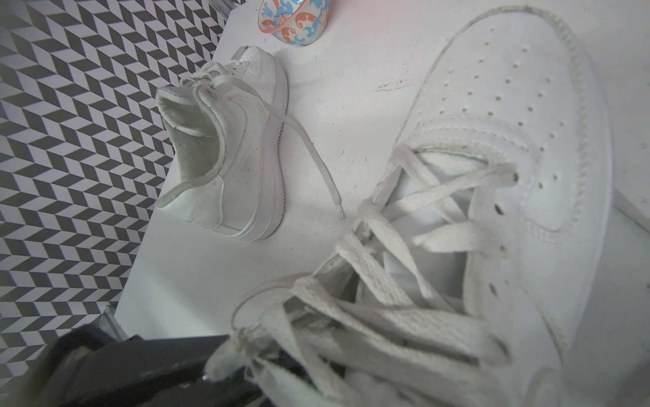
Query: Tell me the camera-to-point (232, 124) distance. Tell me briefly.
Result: Maybe 23.1 cm.
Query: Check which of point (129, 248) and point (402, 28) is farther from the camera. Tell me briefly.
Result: Point (129, 248) sits farther back.
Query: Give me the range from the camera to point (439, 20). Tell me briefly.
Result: Somewhere near 22.9 cm.
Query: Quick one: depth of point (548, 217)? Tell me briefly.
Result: Estimated at 8.8 cm.
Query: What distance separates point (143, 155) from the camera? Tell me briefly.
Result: Roughly 51.9 cm.
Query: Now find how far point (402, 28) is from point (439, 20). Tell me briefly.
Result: 3.9 cm
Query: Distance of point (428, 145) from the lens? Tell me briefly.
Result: Approximately 9.7 cm.
